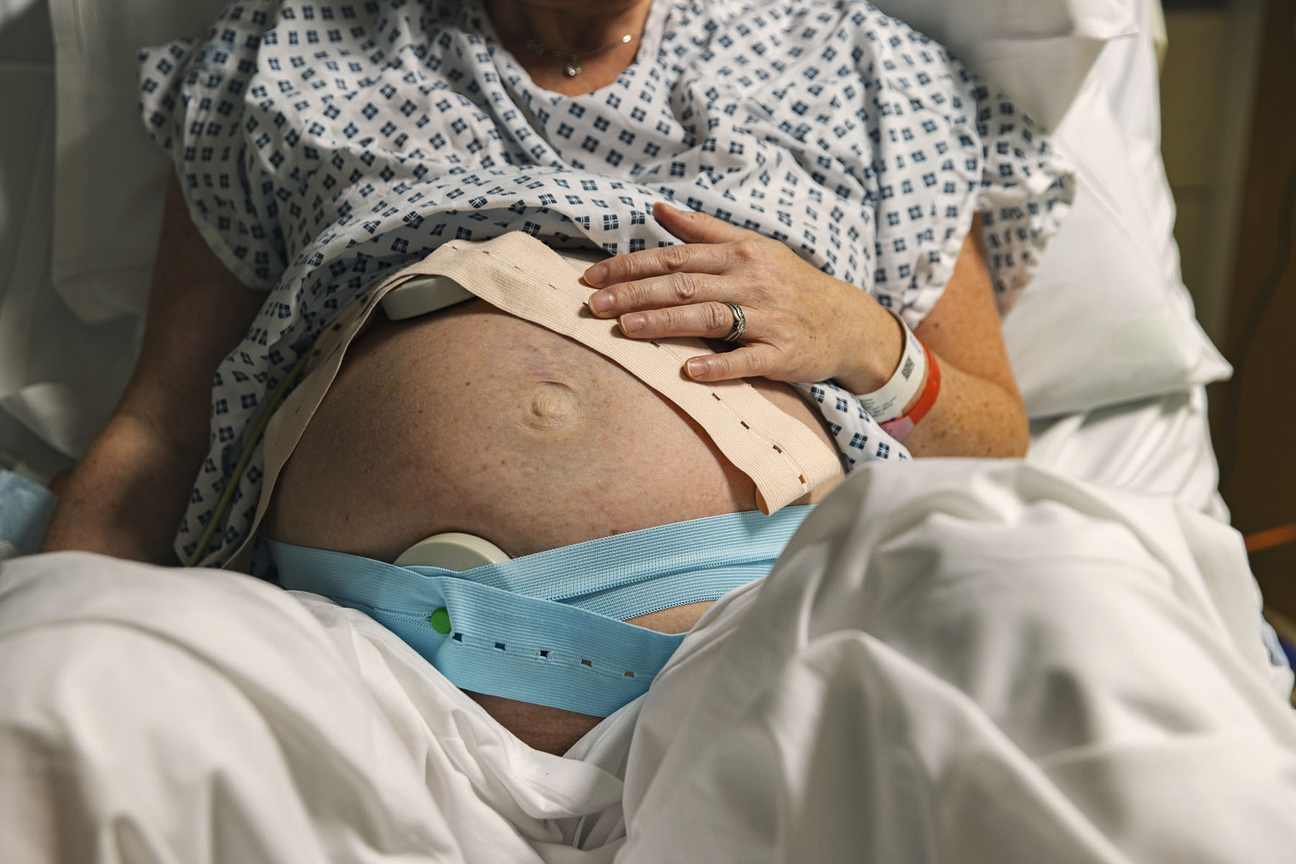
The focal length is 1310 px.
What's the distance to the orange wristband seen at [921, 405] from the camera position?
91.9 cm

What's the depth of the hospital wristband seen at [898, 380] in this frame?
89.6 cm

Looking at this photo, is the yellow cable or the white pillow seen at [1107, 281] farther from where the picture was taken?
the white pillow

Across, is the hospital wristband seen at [898, 380] bigger than 0.9 cm? Answer yes or no.
yes

Compute the depth of the beige elastic monitor belt seen at [568, 315] in camera coordinates.
81.1 cm

